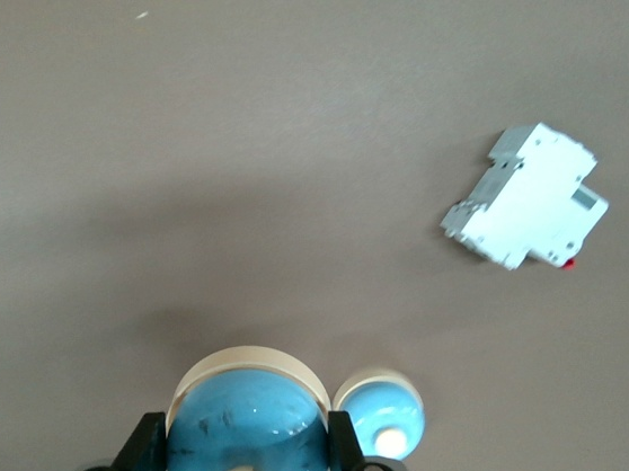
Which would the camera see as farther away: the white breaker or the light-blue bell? the white breaker
